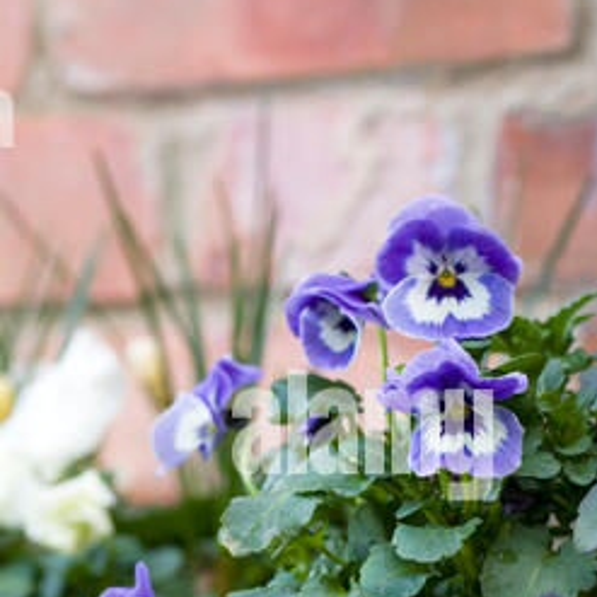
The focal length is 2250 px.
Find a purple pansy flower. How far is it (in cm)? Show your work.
Position in the image: (445, 274)
Endpoints: (395, 218), (496, 329)
Size in pixels = √((496 − 395)² + (329 − 218)²) = 150 px
Real size ≈ 5.2 cm
Depth = focal length × real size ÷ size in pixels = 2250 × 5.2 ÷ 150 = 78.0 cm
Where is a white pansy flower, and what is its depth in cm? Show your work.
Position in the image: (71, 513)
Endpoints: (27, 532), (114, 496)
Size in pixels = √((114 − 27)² + (532 − 496)²) = 94 px
Real size ≈ 4.2 cm
Depth = focal length × real size ÷ size in pixels = 2250 × 4.2 ÷ 94 = 100.5 cm
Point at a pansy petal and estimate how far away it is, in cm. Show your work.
Position in the image: (450, 310)
Endpoints: (385, 313), (511, 308)
Size in pixels = √((511 − 385)² + (313 − 308)²) = 126 px
Real size ≈ 4.3 cm
Depth = focal length × real size ÷ size in pixels = 2250 × 4.3 ÷ 126 = 76.8 cm
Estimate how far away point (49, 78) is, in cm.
135.2
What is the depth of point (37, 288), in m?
1.353
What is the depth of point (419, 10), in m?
1.285
